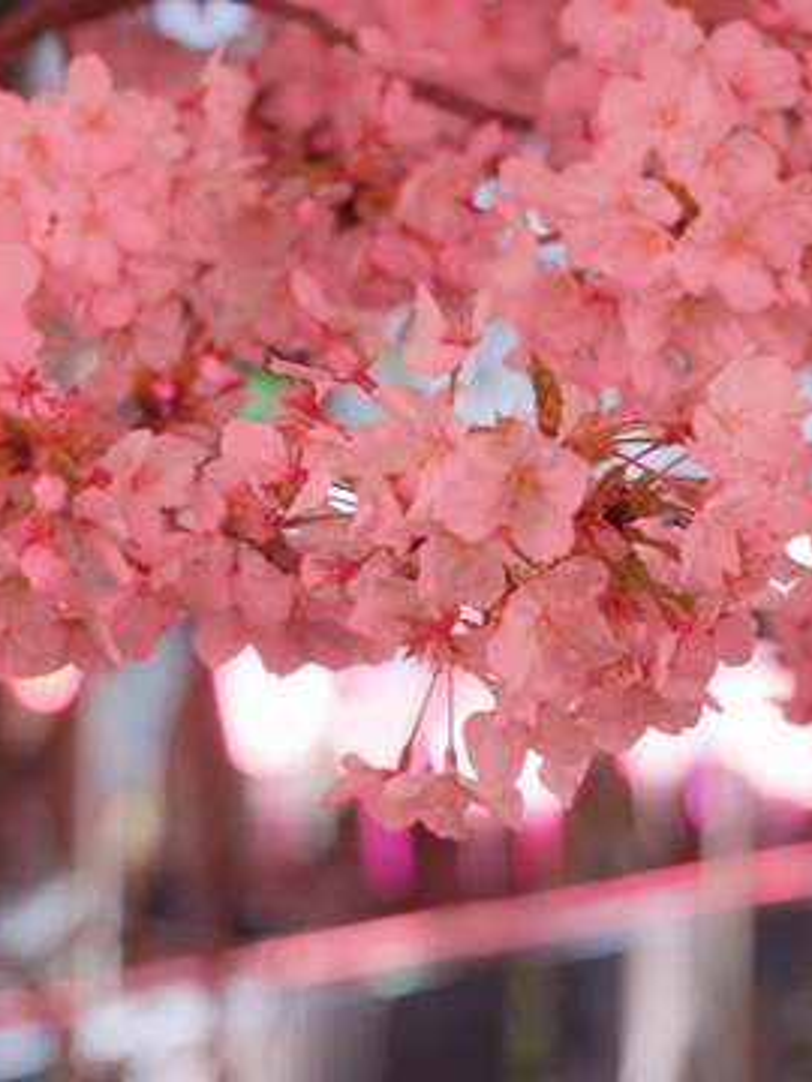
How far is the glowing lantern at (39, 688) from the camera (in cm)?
339.3
